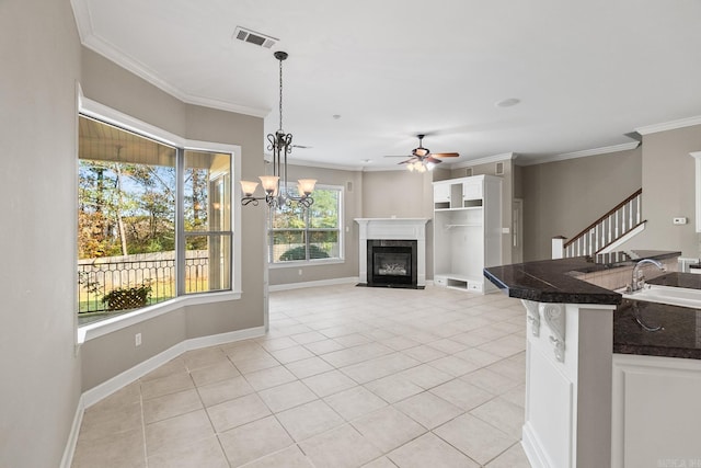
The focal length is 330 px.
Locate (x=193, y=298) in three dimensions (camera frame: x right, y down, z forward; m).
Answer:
(-1.87, 0.77, 3.94)

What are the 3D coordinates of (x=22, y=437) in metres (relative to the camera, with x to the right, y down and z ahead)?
(-1.26, 0.79, 1.28)

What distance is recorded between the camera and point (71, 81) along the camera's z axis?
2271mm

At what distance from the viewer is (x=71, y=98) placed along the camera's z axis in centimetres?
228

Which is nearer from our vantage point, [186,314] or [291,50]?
[291,50]

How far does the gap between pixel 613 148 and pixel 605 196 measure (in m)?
0.96

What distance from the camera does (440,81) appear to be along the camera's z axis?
3.61 meters

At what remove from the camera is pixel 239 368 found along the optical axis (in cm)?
343

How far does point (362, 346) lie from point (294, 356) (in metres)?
0.83

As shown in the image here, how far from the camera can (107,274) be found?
3.13m

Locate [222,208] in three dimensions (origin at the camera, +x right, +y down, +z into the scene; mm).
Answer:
(-1611, -318, 4191)

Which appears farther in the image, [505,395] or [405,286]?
[405,286]

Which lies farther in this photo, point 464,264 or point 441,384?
point 464,264

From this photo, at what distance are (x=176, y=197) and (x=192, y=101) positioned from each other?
3.79 ft

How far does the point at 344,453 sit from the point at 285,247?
235 inches

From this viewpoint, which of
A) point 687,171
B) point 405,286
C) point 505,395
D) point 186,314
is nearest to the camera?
point 505,395

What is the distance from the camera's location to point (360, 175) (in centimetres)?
872

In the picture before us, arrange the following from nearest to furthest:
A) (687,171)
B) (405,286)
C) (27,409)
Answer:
(27,409)
(687,171)
(405,286)

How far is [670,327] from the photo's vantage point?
151cm

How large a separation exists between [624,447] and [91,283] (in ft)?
12.6

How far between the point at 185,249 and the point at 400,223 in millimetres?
5404

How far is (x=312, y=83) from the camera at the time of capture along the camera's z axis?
12.1ft

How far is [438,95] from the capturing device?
401 cm
